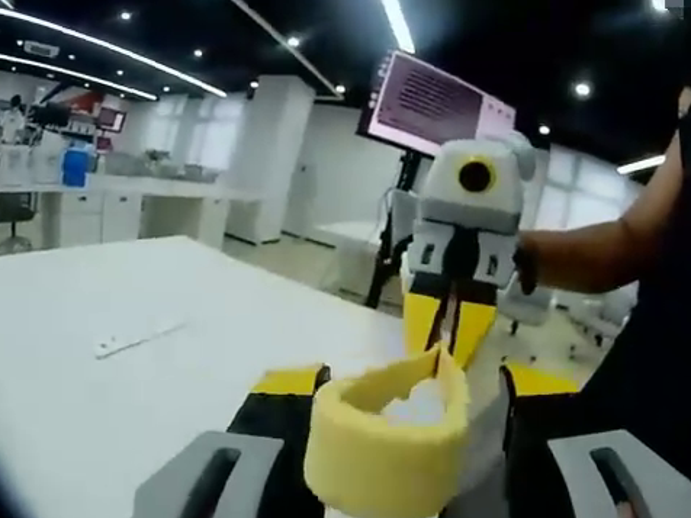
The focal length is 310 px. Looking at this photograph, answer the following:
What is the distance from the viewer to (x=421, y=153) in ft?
3.155

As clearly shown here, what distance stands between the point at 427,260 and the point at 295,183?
208.84 inches

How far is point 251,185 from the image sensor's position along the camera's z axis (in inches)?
173.79

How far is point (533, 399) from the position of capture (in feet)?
0.241

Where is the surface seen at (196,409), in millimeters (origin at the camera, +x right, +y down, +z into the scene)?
(-241, 231, 393)

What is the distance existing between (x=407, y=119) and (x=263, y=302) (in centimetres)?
72.6

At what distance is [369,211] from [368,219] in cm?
14.2

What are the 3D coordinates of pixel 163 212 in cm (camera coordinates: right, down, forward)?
(-212.7, -46.8, 304.7)

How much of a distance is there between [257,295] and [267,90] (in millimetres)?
4435

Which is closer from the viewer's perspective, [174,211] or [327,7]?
[327,7]

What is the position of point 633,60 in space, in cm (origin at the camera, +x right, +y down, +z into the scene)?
(248.1, -180.3, 135.8)

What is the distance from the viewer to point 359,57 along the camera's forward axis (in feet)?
10.905

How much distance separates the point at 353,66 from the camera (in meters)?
3.598

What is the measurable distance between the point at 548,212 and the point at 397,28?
12.049 feet

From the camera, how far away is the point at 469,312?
15.4cm

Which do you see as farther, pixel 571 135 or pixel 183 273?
pixel 571 135

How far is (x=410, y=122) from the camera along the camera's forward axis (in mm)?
927

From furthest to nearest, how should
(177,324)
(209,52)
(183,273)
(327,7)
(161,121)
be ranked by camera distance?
(161,121) → (209,52) → (327,7) → (183,273) → (177,324)

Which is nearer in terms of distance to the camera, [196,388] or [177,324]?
[196,388]

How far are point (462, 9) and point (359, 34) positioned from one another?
128.9 centimetres

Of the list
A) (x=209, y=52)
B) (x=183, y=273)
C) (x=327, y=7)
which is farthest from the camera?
(x=209, y=52)

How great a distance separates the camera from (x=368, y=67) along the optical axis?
3564mm

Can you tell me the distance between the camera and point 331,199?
5070 mm
